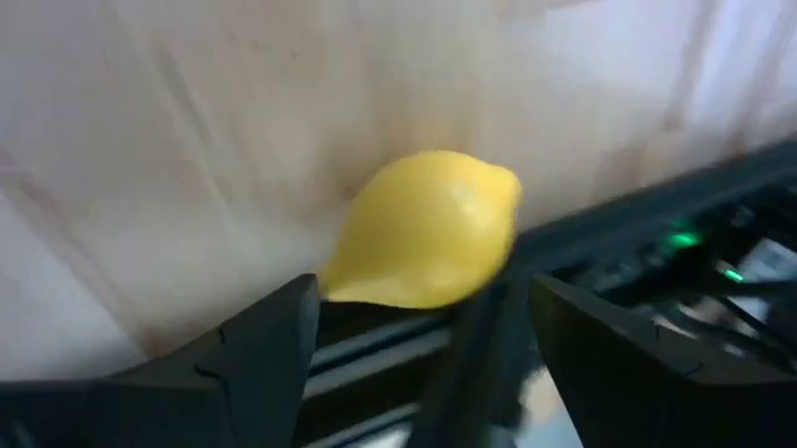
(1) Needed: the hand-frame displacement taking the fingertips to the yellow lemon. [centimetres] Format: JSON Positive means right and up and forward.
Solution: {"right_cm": -0.3, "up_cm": 1.5, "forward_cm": 0.5}
